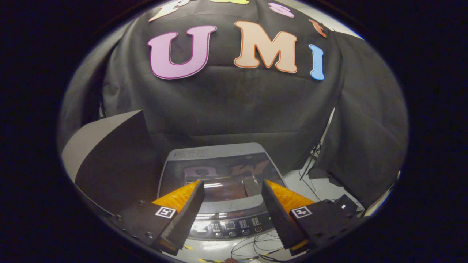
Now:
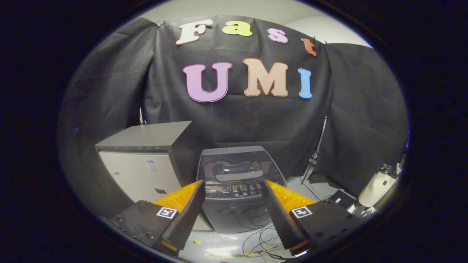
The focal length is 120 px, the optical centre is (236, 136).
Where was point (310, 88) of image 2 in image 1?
[323, 69]
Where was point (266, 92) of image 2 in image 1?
[267, 65]
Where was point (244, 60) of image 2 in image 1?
[236, 23]
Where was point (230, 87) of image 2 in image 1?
[212, 56]
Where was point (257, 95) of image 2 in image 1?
[254, 66]
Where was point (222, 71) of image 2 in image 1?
[201, 36]
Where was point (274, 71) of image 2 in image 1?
[280, 40]
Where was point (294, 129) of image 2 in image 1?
[302, 118]
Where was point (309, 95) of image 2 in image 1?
[321, 76]
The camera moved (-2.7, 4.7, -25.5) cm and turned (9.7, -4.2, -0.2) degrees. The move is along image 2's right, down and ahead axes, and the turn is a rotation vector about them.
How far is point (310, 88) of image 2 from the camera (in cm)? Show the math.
Match in image 1: (323, 69)
Lens distortion: too large to triangulate
Depth ≈ 76.2 cm
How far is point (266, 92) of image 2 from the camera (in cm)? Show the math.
Match in image 1: (267, 65)
Lens distortion: too large to triangulate
Depth ≈ 71.1 cm
